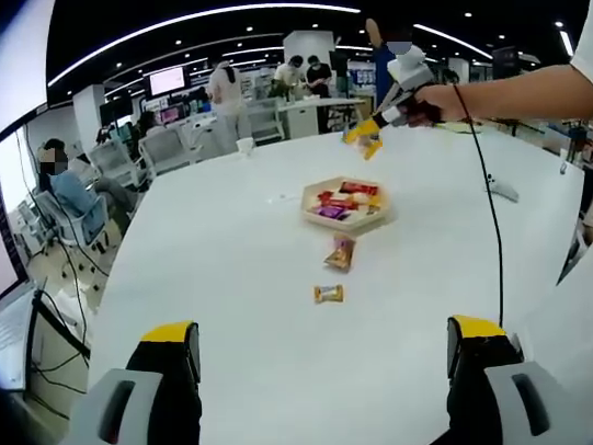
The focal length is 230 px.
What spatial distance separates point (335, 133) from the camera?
114.4cm

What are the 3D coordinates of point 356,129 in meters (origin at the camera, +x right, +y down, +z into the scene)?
(0.111, -0.175, 0.403)

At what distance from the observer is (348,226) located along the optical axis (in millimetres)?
431

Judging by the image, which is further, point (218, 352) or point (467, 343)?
point (218, 352)

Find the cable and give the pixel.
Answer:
(495,221)

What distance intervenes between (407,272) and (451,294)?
3.28 inches

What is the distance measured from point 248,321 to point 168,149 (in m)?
2.083

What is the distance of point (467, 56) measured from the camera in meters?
3.398

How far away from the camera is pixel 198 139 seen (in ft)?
7.778

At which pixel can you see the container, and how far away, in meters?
(345,205), 0.503 meters

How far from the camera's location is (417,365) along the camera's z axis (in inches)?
8.35

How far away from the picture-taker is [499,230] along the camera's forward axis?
36.6 centimetres

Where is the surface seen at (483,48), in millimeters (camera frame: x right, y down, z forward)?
(4366, -4184, 2936)

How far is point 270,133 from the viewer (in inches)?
109.53

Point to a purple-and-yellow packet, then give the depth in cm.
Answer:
(340,253), 37.3 cm

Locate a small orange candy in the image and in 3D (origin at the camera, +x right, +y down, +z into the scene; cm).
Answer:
(328, 294), at (4.5, 10.5, 32.6)

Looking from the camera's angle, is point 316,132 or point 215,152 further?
point 316,132

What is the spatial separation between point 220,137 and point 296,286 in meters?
2.376

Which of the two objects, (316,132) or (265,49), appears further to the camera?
(265,49)

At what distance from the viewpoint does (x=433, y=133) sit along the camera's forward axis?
3.513 ft

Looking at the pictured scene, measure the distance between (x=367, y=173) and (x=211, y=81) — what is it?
6.560 ft
